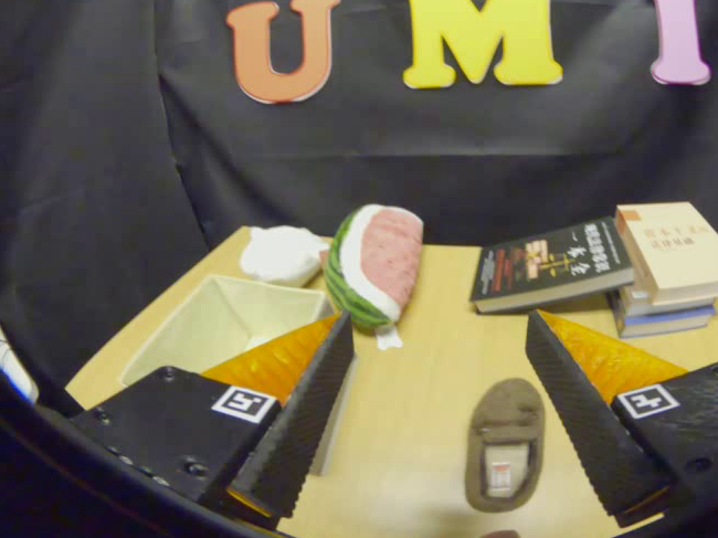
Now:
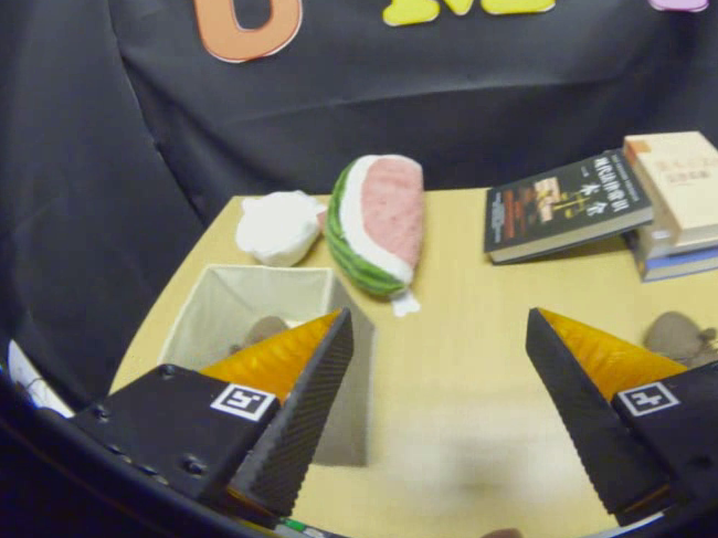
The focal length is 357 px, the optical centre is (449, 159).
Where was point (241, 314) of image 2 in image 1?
[232, 327]
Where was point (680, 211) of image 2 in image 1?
[660, 272]
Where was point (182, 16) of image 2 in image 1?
[221, 49]
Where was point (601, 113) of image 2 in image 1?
[599, 185]
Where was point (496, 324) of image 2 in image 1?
[473, 365]
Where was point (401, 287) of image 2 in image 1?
[387, 323]
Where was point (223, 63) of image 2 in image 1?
[253, 101]
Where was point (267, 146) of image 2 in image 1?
[282, 186]
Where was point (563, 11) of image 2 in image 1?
[570, 84]
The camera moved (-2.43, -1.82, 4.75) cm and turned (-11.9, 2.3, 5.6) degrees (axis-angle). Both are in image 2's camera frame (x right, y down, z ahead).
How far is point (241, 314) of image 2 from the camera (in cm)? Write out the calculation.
Same point in image 1: (232, 327)
Lens distortion: too large to triangulate
Estimated depth ≈ 40.7 cm
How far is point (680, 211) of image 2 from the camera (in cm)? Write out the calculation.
Same point in image 1: (660, 272)
Lens distortion: too large to triangulate
Estimated depth ≈ 41.8 cm
